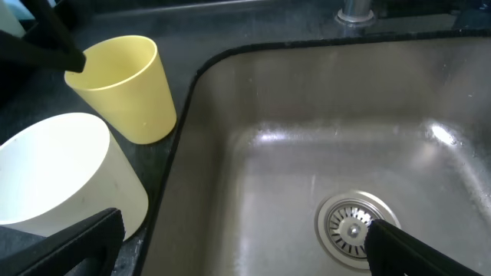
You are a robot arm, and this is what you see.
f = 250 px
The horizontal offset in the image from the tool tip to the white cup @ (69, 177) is 9.9 cm left.
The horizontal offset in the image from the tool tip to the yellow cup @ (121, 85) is 9.8 cm left.
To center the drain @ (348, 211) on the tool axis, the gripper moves 15.6 cm right and 20.5 cm down.
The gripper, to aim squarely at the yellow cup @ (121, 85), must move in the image up.
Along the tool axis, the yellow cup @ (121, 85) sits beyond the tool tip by 11.6 cm.
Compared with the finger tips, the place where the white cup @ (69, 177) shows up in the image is higher.
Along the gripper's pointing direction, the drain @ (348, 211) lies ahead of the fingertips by 21.7 cm.
